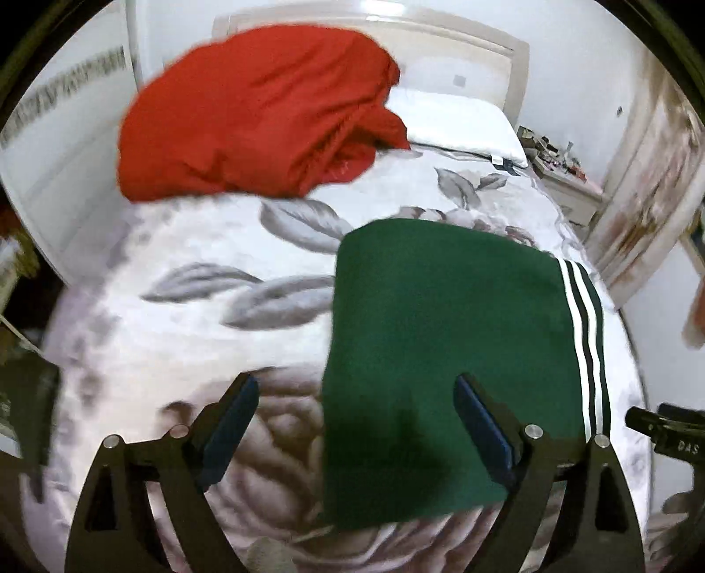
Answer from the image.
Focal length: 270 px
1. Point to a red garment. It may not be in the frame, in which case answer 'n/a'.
x=256, y=115
